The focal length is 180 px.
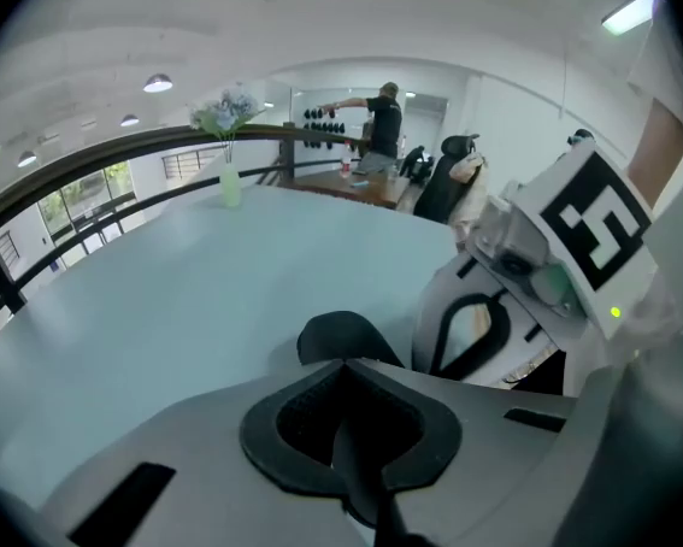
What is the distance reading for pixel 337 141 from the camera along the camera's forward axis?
1399 millimetres

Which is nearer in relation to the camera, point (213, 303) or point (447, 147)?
point (213, 303)

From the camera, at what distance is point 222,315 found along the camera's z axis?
187 millimetres

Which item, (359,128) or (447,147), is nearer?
(447,147)

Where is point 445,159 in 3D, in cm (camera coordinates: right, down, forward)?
(69.8, -76.6, 101.0)

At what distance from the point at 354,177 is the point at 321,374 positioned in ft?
4.020

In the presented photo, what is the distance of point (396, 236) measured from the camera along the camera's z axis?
0.390 m

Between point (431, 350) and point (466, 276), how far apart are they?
0.058m

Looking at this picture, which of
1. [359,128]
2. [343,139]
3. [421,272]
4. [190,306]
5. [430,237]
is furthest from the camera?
[359,128]

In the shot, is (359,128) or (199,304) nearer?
(199,304)

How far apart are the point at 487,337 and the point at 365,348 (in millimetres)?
91

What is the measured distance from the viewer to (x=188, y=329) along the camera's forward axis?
0.536 feet

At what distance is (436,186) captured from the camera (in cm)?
106.7

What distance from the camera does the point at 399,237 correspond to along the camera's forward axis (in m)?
0.388

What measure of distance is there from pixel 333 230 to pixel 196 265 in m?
0.266

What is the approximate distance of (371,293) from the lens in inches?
9.55

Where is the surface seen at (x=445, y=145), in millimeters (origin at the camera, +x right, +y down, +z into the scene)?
(709, -876, 990)

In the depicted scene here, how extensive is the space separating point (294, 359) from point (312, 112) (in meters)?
5.496

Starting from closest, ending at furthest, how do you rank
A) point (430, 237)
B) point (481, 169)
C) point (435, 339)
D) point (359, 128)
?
point (435, 339), point (430, 237), point (481, 169), point (359, 128)

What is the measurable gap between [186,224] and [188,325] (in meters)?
0.335

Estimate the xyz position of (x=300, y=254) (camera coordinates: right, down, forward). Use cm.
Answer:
(-6.8, -3.1, 29.9)

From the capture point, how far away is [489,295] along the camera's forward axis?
10.1 centimetres

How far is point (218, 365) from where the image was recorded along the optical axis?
0.142 m
